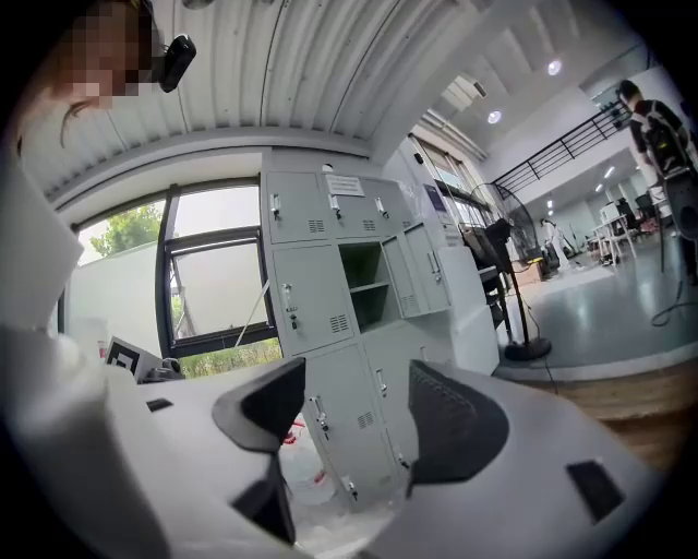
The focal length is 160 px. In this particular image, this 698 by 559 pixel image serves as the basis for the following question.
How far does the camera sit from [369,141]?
1.690 metres

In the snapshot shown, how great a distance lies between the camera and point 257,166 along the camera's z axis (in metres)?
1.321

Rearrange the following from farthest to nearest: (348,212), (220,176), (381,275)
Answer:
(220,176), (381,275), (348,212)

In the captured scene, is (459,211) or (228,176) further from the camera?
(459,211)

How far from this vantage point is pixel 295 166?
1325 millimetres

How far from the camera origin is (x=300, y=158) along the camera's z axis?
1374mm

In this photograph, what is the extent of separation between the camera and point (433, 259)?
2.279 ft

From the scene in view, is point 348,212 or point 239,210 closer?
point 348,212

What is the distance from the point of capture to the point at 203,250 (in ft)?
3.709

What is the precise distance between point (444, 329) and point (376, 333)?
0.479 metres

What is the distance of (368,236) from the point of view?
84.6 cm

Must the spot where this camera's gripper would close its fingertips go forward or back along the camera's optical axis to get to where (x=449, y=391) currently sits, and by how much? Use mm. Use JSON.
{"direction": "back", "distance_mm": 53}

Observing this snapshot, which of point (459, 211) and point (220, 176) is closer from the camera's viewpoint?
point (220, 176)

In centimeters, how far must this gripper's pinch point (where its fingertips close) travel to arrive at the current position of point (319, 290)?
57.7

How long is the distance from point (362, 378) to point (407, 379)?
0.817ft

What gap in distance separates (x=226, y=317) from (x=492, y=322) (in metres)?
2.105

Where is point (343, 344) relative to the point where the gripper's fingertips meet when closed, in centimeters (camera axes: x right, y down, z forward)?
(-3.0, 21.6, 54.0)

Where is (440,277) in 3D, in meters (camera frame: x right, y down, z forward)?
(0.389, -0.004, 0.677)

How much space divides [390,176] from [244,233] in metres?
1.780

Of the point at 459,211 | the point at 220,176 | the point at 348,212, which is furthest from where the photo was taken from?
the point at 459,211

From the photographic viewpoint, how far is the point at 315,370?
0.577 meters

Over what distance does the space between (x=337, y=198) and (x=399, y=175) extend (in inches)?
63.55

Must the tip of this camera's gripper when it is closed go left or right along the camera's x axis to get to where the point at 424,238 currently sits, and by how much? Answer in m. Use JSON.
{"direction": "right", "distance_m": 0.346}

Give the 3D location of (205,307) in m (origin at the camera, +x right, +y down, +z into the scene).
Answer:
(-1.194, 0.232, 1.071)

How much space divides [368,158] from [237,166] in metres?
1.477

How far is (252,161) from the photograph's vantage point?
4.061 ft

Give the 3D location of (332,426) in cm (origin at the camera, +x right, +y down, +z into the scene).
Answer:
(-8.0, 59.5, 53.0)
